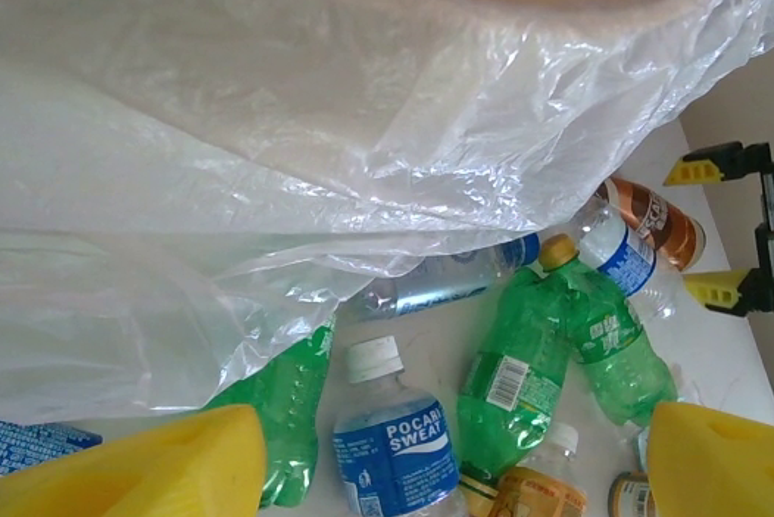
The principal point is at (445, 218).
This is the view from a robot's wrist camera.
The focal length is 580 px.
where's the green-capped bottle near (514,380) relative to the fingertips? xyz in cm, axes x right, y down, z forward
(4.2, 6.7, 26.9)
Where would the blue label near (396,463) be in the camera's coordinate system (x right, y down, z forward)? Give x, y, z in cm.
(-2.5, 12.5, 29.5)
